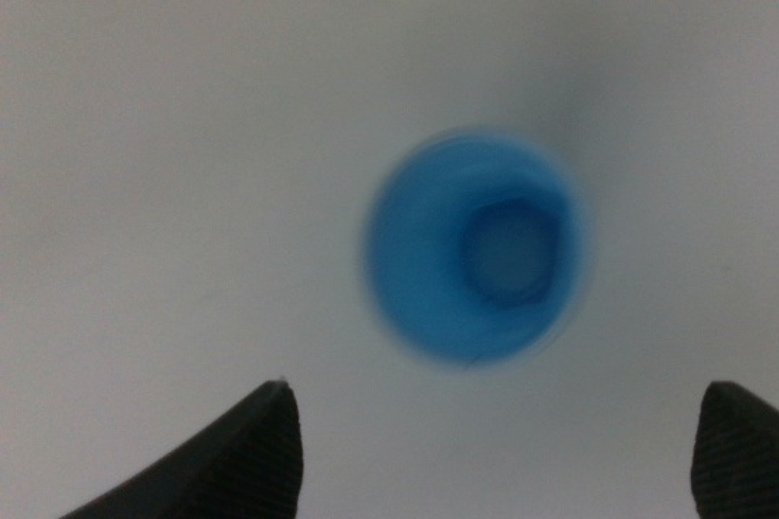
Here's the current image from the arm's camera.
### Check whether the cup @ <473, 267> sits less than 0.06 m away from the jaw tips.
no

